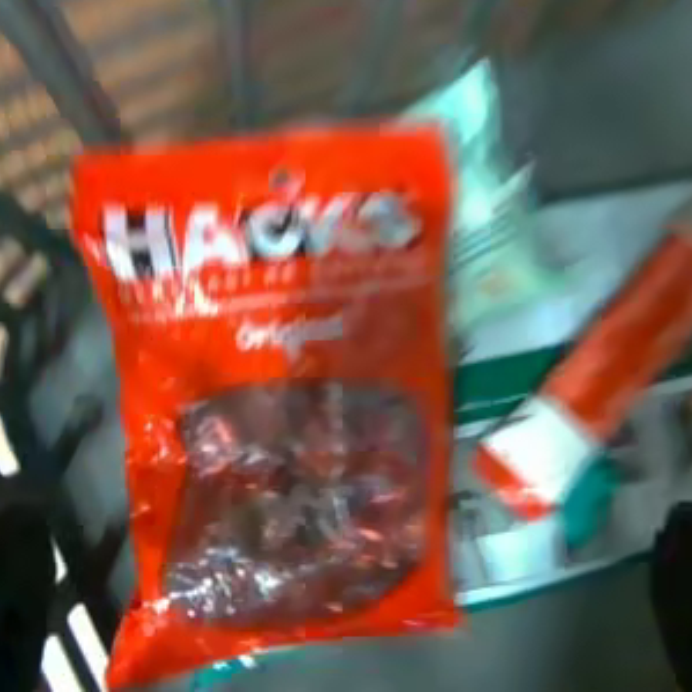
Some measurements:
how big is the packet at (x=262, y=241) lengthwise
Tell me briefly.
=> 0.148 m end to end.
will need to grip the packet at (x=262, y=241), how wide is it
Tell me briefly.
=> Around 0.097 m across.
